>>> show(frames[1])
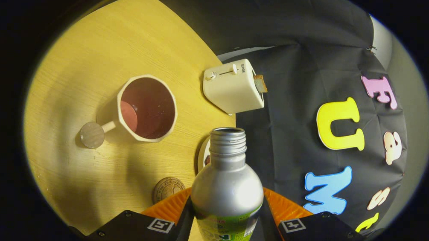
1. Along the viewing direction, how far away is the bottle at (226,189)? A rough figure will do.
It's about 87 millimeters away.
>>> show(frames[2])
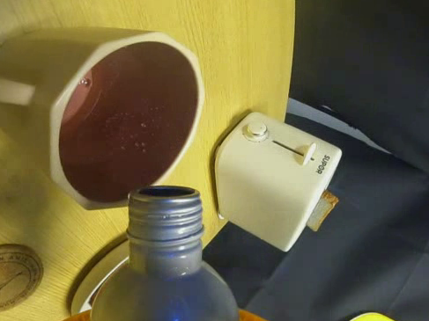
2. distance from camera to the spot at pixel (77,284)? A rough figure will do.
Maybe 287 millimeters.
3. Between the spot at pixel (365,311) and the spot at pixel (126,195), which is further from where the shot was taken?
I think the spot at pixel (365,311).
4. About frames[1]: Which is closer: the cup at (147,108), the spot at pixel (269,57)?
Going with the cup at (147,108).
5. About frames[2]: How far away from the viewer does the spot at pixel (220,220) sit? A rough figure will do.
Somewhere near 619 millimeters.
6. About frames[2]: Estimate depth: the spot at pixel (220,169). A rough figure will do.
432 millimeters or so.
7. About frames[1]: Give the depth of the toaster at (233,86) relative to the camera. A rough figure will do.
Looks like 397 millimeters.
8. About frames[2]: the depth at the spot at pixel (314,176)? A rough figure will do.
Somewhere near 365 millimeters.
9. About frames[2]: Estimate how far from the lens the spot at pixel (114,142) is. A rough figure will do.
Its depth is about 155 millimeters.
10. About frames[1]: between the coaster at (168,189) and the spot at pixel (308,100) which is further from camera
The spot at pixel (308,100), by depth.
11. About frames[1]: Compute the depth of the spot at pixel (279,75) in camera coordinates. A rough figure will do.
It's 741 millimeters away.
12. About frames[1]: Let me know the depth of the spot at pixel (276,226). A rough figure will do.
Depth: 58 millimeters.
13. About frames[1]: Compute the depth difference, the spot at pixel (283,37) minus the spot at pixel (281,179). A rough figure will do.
The spot at pixel (283,37) is farther by 138 millimeters.
